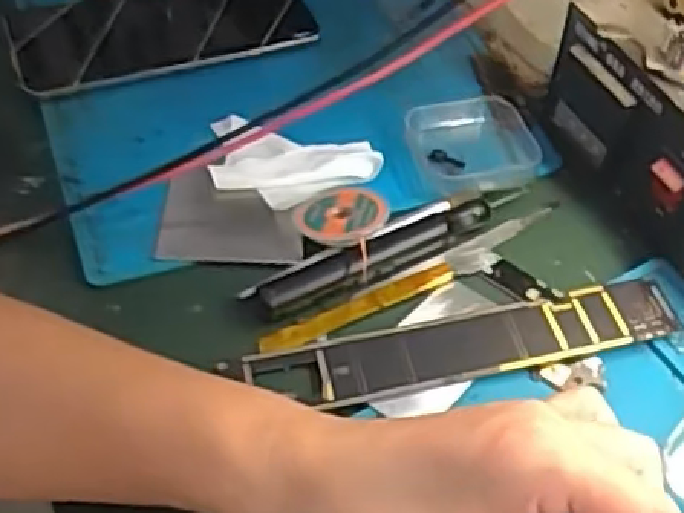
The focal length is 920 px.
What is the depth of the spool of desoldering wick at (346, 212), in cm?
44.3
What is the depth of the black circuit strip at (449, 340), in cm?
40.4
